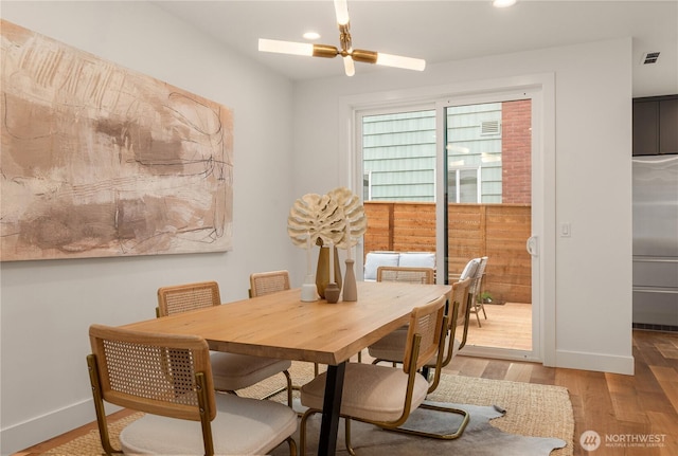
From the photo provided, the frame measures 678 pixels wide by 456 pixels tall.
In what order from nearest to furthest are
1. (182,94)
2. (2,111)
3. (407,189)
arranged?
(2,111)
(182,94)
(407,189)

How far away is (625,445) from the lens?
2451 mm

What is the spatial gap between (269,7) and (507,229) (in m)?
2.56

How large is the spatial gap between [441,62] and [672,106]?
111 inches

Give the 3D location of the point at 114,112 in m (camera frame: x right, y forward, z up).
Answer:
(-1.28, 2.87, 0.66)

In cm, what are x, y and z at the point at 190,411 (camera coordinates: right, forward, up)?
(-39, 133, -49)

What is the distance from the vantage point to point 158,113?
318 centimetres

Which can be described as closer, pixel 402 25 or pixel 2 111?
pixel 2 111

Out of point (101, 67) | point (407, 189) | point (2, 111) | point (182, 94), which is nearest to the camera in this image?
point (2, 111)

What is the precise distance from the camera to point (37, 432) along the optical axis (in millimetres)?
2496

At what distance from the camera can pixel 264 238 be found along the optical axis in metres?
4.45

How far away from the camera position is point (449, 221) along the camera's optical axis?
4.44m

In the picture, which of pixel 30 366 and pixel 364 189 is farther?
pixel 364 189

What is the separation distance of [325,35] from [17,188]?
2.32m

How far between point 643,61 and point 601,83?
81 centimetres

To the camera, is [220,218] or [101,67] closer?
[101,67]

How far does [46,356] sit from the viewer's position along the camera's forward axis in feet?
8.35

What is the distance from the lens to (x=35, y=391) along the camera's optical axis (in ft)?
8.20

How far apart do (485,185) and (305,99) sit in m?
1.92

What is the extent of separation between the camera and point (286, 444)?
2.44m

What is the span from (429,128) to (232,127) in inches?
70.4

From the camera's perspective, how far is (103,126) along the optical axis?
2801 millimetres

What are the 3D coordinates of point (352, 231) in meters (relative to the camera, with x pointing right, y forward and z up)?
(0.07, 2.51, -0.02)
